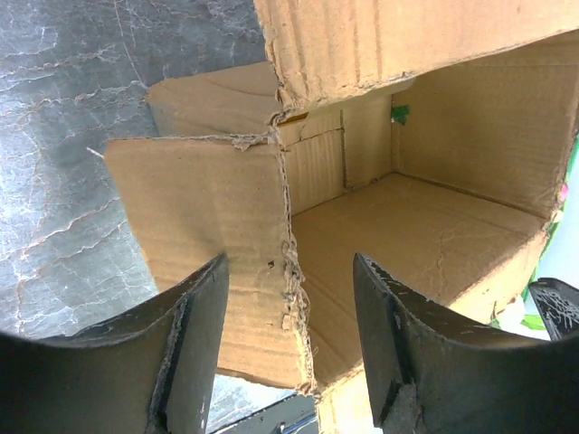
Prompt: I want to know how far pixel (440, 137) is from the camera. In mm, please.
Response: 353

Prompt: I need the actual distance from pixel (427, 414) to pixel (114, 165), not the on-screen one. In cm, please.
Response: 14.2

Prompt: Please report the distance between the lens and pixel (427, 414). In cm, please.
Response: 7.0

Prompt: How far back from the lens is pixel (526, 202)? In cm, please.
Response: 30.0

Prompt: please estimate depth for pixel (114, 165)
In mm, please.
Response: 148

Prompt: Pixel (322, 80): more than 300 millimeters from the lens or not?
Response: No.

